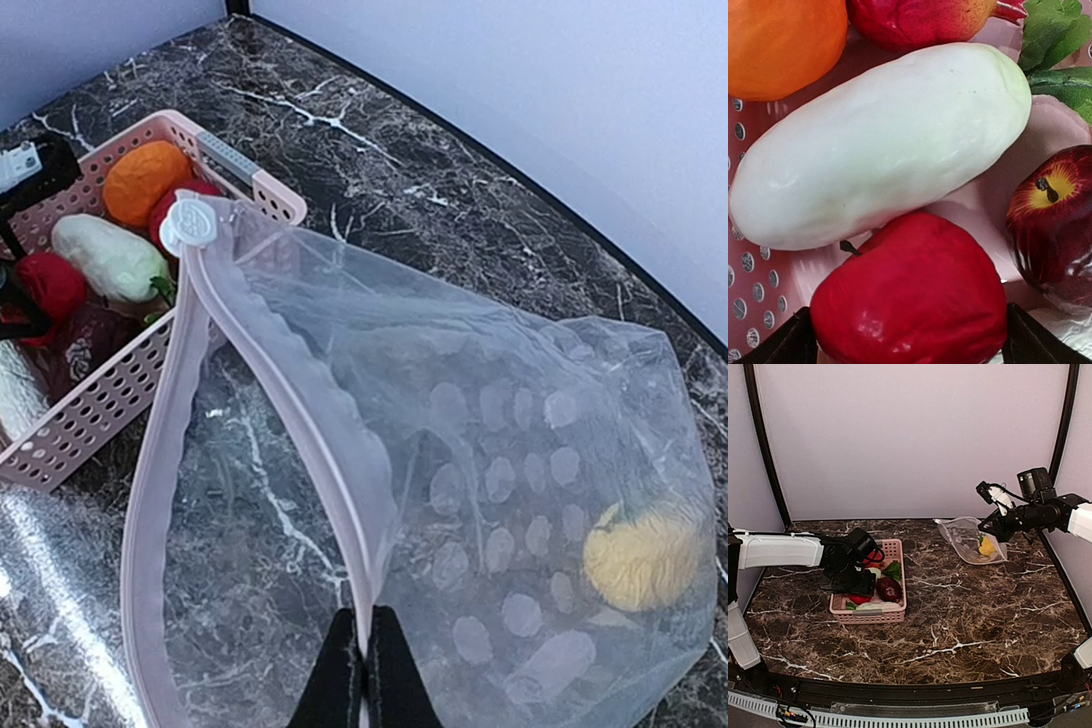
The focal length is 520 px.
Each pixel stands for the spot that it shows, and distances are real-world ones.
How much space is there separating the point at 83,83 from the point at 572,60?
0.630m

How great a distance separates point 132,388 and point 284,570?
0.522 feet

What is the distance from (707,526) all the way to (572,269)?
25.0 cm

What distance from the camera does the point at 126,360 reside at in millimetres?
304

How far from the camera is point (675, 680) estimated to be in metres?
0.276

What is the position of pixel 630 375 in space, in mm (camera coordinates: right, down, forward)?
(213, 9, 379)

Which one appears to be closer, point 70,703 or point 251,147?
point 70,703

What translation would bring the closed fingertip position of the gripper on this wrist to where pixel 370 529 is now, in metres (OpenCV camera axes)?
(0.001, -0.021, 0.001)

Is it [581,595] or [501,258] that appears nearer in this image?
[581,595]

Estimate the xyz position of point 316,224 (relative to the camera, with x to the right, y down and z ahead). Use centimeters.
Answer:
(-4.3, -12.4, 45.3)

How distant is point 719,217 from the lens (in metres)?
0.358

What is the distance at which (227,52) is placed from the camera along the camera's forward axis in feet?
1.996

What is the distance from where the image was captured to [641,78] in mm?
344

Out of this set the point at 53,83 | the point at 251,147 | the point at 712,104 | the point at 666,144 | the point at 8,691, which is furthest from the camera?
the point at 53,83

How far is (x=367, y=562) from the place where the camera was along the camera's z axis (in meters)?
0.092

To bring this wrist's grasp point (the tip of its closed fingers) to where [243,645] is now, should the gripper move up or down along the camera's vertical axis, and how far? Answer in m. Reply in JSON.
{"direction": "down", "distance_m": 0.129}

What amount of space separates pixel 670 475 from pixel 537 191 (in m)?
0.300

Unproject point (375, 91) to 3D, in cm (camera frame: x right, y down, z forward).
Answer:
(1.3, -32.1, 55.8)

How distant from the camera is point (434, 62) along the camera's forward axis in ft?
1.673

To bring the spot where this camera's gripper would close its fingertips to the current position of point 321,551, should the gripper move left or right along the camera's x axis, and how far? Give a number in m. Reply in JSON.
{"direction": "left", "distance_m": 0.028}

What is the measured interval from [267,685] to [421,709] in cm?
28.3

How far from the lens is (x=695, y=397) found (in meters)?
0.380

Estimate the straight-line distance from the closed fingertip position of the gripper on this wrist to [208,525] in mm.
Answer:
267

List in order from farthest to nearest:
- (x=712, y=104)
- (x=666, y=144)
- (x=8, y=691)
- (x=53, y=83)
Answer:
(x=53, y=83)
(x=666, y=144)
(x=712, y=104)
(x=8, y=691)

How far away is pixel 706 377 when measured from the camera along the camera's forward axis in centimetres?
38.9

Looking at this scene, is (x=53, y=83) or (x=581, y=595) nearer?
(x=581, y=595)

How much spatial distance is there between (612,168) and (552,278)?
4.94 inches
